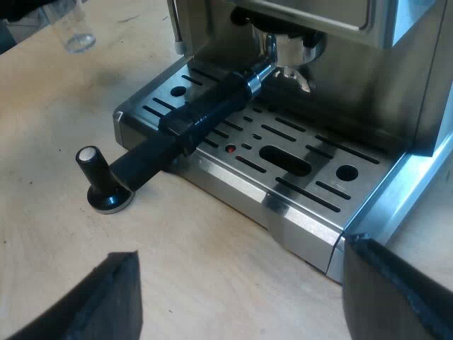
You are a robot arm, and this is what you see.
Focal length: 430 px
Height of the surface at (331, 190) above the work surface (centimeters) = 5.5
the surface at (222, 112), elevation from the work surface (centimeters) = 15.3
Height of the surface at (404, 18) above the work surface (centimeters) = 23.9
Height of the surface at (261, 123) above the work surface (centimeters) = 5.6
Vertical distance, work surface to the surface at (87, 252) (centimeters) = 0.0
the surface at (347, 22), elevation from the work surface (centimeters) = 23.9
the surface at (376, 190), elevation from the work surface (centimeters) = 5.7
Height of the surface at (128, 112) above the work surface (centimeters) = 5.7
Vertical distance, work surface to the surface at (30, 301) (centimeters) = 0.0
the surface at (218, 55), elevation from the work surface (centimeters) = 7.4
